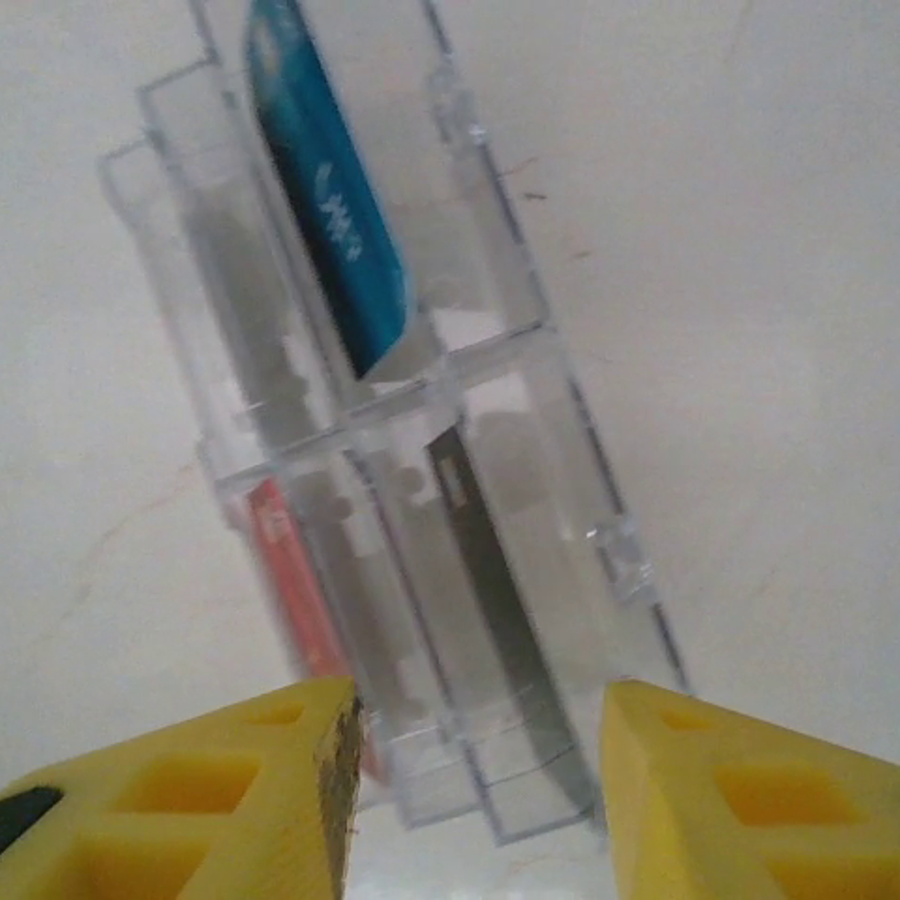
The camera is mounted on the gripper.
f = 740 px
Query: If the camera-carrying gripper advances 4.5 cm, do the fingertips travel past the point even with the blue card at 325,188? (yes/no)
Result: No.
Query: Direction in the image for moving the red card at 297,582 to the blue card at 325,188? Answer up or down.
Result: Up.
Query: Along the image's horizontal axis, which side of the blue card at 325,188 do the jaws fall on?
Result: Right.
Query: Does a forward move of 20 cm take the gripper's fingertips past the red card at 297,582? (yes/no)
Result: Yes.
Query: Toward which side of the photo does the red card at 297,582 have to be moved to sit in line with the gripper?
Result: Right.
